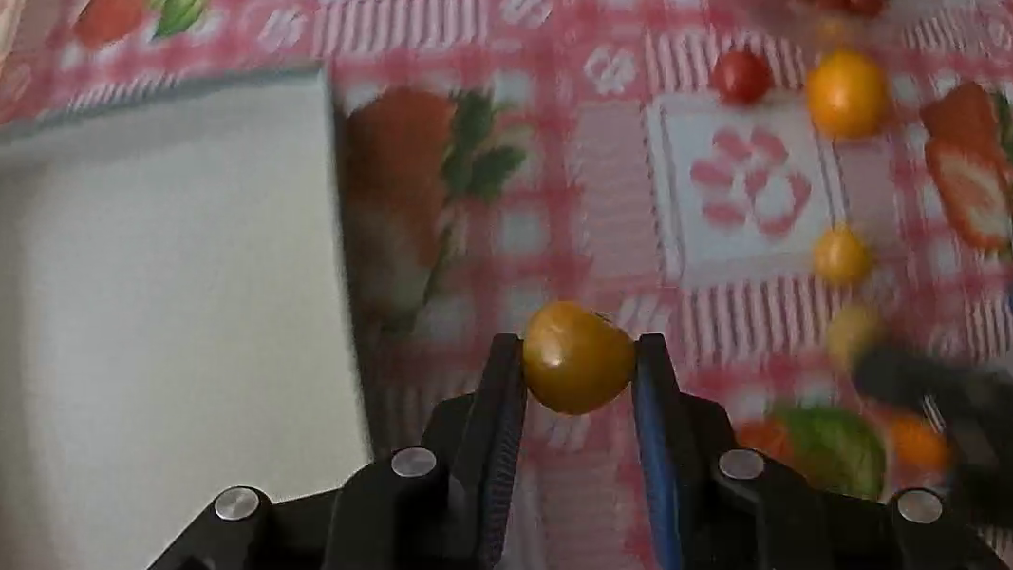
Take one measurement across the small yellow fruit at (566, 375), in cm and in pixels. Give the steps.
Real size ≈ 2.3 cm
Edge pixels: (551, 410), (596, 313)
Apparent size = √((596 - 551)² + (410 - 313)²) = 107 px
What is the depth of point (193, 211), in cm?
18.4
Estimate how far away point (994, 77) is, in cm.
25.3
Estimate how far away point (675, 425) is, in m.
0.091
